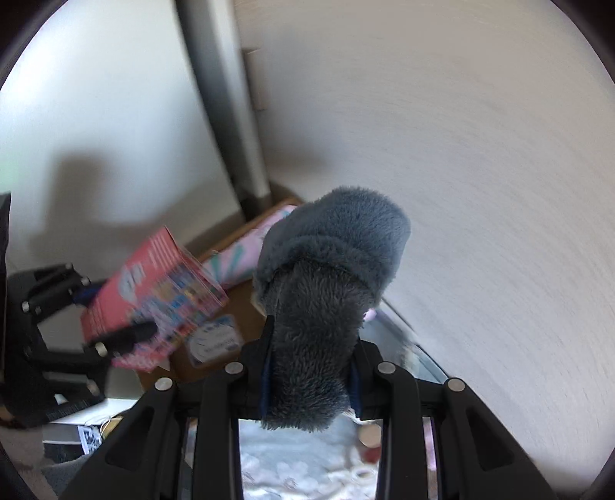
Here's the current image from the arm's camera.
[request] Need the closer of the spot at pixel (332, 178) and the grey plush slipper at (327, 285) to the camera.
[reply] the grey plush slipper at (327, 285)
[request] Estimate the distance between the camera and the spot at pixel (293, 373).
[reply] 3.1 inches
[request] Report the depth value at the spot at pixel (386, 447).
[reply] 1.7 inches
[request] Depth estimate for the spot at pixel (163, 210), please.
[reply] 8.7 inches
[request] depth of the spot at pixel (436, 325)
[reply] 9.0 inches
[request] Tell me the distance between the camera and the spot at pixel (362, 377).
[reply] 2.8 inches
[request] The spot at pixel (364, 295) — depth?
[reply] 3.6 inches
